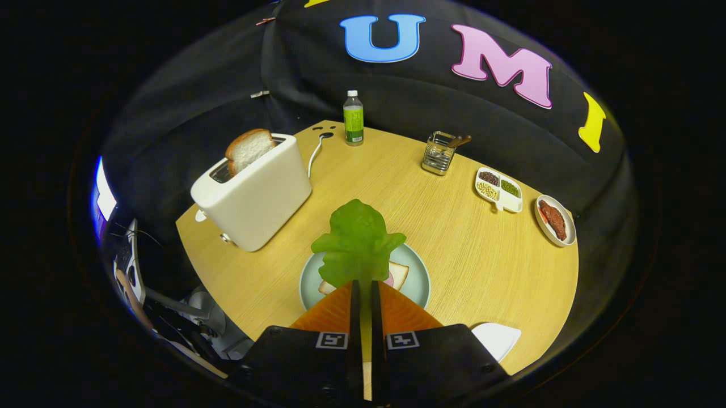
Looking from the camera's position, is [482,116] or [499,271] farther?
[482,116]

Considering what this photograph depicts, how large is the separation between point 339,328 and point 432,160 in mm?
490

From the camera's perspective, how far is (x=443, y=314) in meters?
0.242

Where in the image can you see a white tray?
(498, 339)

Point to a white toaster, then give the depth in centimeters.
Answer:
(254, 195), 25.7 centimeters

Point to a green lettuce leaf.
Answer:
(357,243)

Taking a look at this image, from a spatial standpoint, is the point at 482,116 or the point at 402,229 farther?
the point at 482,116

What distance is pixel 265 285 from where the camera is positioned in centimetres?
26.7

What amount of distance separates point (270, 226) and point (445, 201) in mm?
382

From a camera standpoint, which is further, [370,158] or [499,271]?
[370,158]

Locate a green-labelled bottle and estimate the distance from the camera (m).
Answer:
(353,119), 0.510 m

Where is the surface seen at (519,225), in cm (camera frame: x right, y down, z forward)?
(38.0, 4.1, 35.0)

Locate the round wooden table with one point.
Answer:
[482,255]

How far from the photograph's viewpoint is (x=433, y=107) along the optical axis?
0.524 meters

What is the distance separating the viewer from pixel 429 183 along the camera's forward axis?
1.474 ft

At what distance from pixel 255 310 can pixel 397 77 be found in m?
0.840

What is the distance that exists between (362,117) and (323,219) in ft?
1.311

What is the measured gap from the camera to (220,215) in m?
0.211

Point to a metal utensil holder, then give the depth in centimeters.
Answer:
[439,153], 44.4 centimeters

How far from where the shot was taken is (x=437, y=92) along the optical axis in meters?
0.469

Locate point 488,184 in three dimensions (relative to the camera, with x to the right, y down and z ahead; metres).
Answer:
(0.328, -0.084, 0.426)

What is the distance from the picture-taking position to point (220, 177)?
238 millimetres

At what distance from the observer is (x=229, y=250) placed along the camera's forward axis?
1.025 feet
